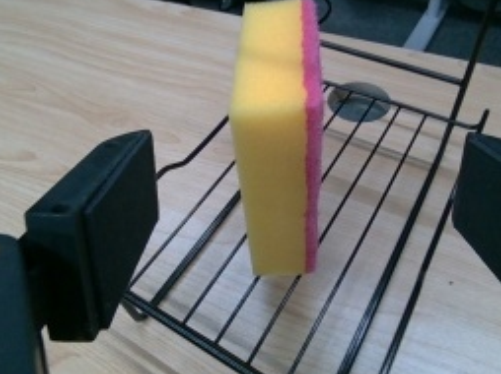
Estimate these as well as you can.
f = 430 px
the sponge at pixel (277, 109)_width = 3 centimetres
